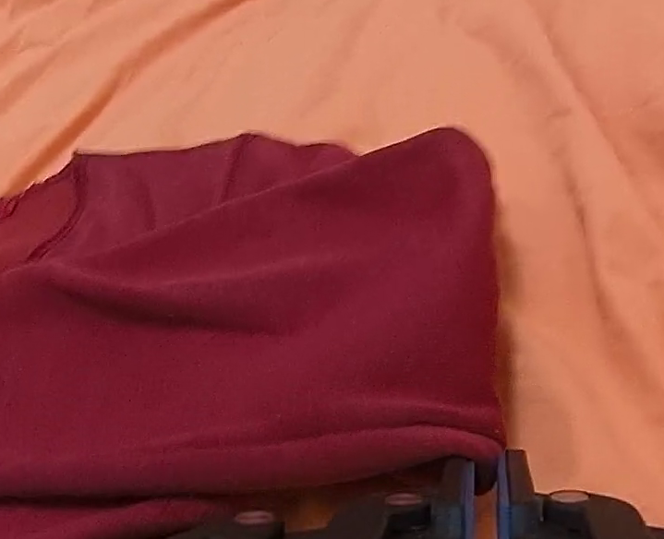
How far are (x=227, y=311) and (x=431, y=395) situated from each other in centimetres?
8.2

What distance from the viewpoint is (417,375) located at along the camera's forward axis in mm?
196

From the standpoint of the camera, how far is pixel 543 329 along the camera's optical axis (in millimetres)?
218

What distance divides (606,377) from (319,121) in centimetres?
20.2

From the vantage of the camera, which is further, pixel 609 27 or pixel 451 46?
pixel 451 46

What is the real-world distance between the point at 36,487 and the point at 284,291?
10.9cm

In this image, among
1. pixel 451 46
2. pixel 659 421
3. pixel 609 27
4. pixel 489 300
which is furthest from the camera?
pixel 451 46

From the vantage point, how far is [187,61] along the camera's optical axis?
448 millimetres

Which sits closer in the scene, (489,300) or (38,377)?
(489,300)

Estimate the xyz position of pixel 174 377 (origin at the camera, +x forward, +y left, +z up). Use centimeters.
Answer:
(22.5, 5.4, -3.5)

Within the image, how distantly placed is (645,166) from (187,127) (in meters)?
0.246

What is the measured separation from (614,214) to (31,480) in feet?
0.737

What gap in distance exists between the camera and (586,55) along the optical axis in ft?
0.982

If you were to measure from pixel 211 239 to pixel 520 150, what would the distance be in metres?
0.134

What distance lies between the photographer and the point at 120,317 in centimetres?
25.7

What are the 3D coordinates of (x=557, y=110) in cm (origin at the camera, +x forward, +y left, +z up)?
(28.1, -9.6, 7.0)

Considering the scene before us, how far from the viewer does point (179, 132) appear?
377 millimetres

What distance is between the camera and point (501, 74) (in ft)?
1.077

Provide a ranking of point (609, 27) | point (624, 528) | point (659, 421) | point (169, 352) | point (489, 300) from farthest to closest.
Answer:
point (609, 27), point (169, 352), point (489, 300), point (659, 421), point (624, 528)

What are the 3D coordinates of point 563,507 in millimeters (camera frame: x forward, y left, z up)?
(93, -33, -36)

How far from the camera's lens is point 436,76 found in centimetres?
34.6

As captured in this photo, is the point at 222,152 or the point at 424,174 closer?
the point at 424,174

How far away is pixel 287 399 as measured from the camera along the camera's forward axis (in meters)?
0.203
